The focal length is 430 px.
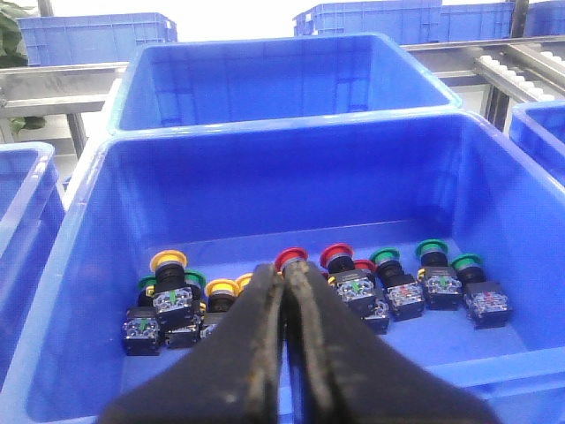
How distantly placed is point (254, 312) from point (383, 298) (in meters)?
0.389

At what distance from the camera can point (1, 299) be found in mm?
322

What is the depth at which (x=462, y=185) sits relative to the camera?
0.525m

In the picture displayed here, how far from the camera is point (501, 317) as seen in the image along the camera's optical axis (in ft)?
1.451

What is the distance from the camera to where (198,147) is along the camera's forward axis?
0.484 metres

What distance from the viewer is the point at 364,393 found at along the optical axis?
63mm

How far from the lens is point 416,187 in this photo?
0.561 meters

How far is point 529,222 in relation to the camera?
1.350ft

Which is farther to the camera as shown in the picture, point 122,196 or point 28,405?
point 122,196

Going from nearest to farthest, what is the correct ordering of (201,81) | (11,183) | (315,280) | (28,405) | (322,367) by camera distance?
(322,367), (315,280), (28,405), (11,183), (201,81)

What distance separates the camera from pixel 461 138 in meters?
0.511

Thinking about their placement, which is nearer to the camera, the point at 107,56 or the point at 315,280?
the point at 315,280

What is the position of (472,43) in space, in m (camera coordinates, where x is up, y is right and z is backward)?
(0.401, 0.511, -1.178)

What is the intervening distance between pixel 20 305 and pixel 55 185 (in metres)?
0.148

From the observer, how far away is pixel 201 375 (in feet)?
0.223

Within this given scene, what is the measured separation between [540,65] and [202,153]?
0.986 m

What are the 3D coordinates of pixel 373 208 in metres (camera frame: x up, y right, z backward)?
(-0.021, 0.120, -0.571)

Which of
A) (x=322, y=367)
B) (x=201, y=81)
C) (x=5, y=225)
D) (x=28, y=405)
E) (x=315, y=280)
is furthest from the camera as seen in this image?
(x=201, y=81)

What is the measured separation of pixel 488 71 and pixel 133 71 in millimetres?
920

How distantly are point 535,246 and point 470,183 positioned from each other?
0.119 meters

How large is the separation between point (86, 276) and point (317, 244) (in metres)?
0.288

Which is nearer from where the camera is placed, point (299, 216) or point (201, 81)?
point (299, 216)

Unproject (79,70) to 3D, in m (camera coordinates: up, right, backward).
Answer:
(0.303, -0.506, -1.082)
